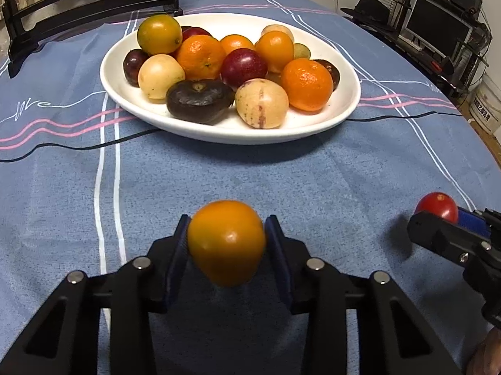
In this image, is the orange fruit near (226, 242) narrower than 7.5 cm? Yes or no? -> yes
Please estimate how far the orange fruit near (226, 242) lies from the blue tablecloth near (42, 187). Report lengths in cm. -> distance from the orange fruit near (226, 242) to the blue tablecloth near (42, 187) is roughly 14.2 cm
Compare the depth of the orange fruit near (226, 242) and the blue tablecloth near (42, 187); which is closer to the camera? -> Of the two, the orange fruit near (226, 242) and the blue tablecloth near (42, 187), the one nearest the camera is the orange fruit.
